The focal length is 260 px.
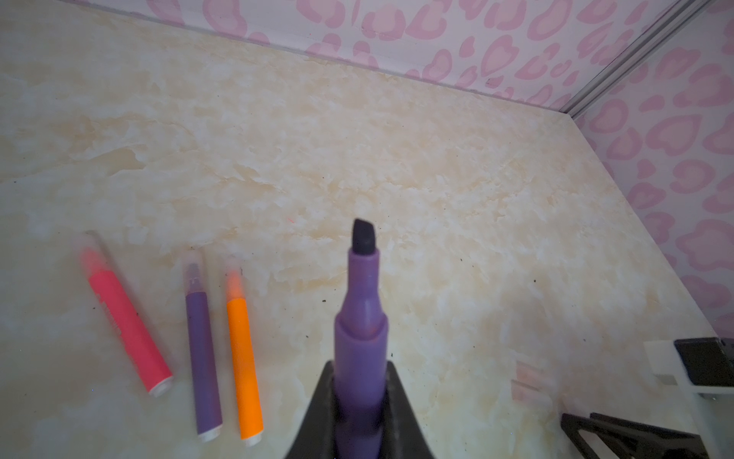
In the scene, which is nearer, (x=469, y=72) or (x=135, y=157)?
(x=135, y=157)

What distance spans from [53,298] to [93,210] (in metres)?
0.072

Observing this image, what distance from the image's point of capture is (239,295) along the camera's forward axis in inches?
8.72

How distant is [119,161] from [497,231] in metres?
0.452

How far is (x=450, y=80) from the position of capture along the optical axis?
0.540m

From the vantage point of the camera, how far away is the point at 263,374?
208mm

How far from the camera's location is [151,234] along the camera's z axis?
22.9cm

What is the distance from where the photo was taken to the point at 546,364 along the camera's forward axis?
29.8cm

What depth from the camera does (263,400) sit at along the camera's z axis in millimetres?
201

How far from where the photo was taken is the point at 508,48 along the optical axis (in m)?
0.503

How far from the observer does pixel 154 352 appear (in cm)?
18.6

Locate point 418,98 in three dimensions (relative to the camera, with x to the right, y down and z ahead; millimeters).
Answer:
(108, -216, 456)

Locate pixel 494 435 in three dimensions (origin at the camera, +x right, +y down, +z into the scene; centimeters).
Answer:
(13.1, 18.4, 24.5)

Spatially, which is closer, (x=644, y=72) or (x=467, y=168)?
(x=467, y=168)

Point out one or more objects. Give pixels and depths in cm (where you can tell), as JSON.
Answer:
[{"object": "orange pen", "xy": [244, 358], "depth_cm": 19.9}, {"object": "purple pen", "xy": [359, 337]}, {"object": "pink pen", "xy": [127, 314], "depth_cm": 18.9}]

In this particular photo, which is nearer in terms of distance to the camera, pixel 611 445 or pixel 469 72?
pixel 611 445

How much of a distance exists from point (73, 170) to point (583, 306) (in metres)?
0.604

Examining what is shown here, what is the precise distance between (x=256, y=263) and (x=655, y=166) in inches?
30.97
